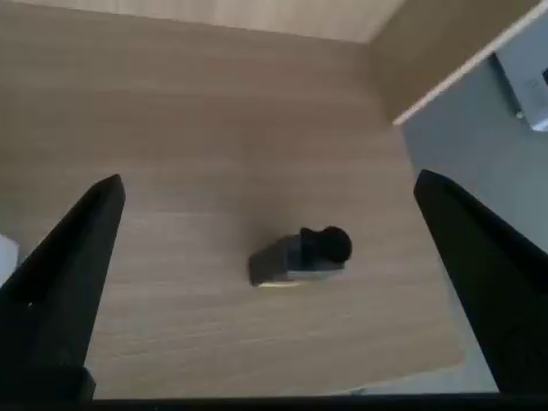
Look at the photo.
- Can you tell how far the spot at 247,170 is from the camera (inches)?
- 17.8in
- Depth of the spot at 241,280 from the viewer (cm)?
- 41.1cm
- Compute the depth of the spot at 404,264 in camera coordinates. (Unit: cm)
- 50.1cm
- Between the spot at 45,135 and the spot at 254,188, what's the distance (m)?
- 0.235m
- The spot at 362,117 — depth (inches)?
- 21.5in
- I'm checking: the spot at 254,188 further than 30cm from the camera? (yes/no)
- Yes
